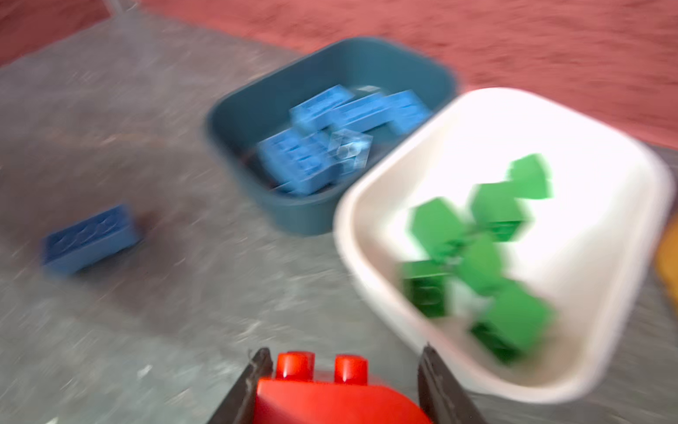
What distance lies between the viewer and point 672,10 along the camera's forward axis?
0.903ft

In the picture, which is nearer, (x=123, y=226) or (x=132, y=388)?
(x=132, y=388)

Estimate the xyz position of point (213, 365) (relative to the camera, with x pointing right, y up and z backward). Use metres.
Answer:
(-0.089, -0.102, -0.215)

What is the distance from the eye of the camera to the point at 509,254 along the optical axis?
0.257 metres

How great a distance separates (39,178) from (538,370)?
484mm

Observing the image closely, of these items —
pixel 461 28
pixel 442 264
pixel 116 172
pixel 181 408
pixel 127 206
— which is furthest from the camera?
pixel 461 28

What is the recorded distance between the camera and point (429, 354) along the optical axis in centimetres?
8.4

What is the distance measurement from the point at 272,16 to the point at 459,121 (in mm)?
378

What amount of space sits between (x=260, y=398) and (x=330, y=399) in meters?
0.016

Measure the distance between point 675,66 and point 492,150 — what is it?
20.6 centimetres

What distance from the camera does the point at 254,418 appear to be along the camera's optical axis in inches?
2.73

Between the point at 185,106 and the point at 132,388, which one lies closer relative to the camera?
the point at 132,388

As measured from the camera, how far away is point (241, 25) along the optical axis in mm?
527

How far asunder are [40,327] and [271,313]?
0.583ft

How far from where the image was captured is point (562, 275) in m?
0.242

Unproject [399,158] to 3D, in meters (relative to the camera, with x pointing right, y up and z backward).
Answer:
(0.049, 0.042, -0.239)

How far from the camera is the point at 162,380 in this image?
210 mm

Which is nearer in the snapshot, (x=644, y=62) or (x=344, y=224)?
(x=344, y=224)

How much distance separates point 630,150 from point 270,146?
305 millimetres

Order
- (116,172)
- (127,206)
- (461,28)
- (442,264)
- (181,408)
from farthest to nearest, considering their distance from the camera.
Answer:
(461,28), (116,172), (127,206), (442,264), (181,408)

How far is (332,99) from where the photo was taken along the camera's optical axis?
354 mm

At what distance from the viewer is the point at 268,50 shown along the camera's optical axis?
477mm

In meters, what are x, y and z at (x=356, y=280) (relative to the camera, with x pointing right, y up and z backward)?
(0.015, -0.053, -0.249)
